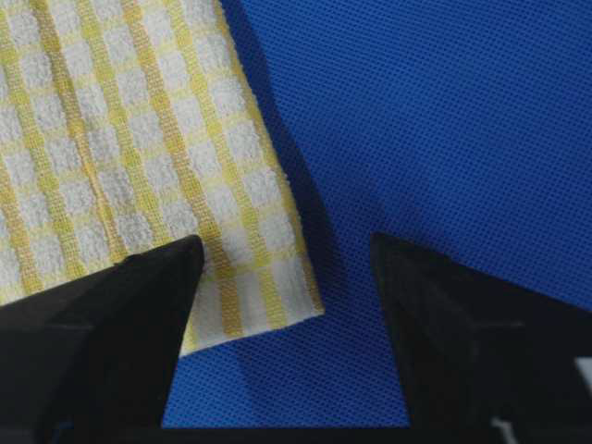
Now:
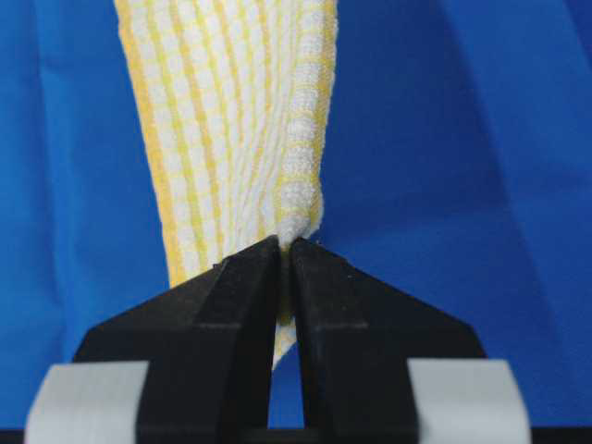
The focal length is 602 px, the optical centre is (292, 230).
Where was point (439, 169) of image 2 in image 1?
out of view
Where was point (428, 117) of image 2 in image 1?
out of view
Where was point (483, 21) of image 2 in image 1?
out of view
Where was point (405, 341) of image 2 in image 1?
on the gripper
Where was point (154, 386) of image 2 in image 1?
on the gripper
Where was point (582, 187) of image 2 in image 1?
out of view
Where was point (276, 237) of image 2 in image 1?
on the gripper
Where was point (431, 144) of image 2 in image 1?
out of view
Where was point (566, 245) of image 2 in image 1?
out of view
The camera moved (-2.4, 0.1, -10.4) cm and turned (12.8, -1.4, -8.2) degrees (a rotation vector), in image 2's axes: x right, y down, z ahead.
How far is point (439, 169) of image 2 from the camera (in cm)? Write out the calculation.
Same point in image 1: out of view, so can't triangulate
Depth by eye ~ 28.9 cm
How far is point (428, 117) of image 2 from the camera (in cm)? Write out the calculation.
Same point in image 1: out of view, so can't triangulate
Depth by eye ~ 29.8 cm
